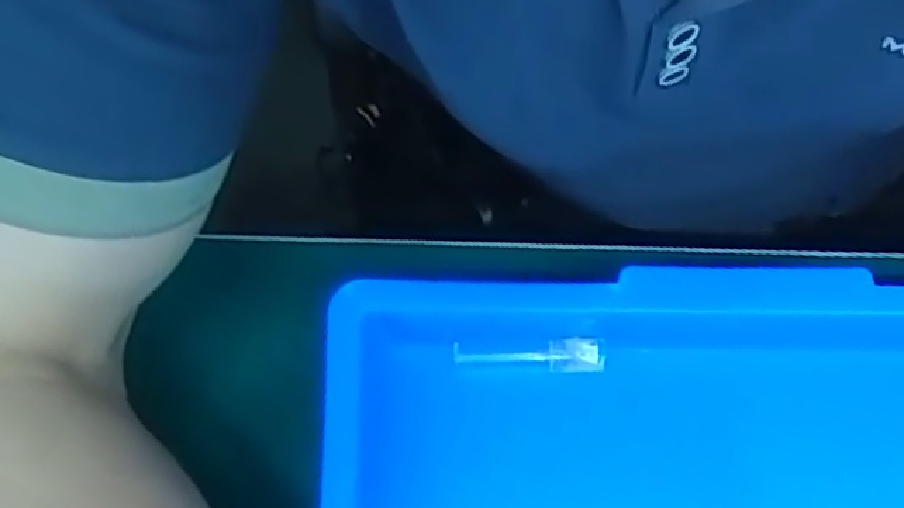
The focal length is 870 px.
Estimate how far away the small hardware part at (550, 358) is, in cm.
33.3
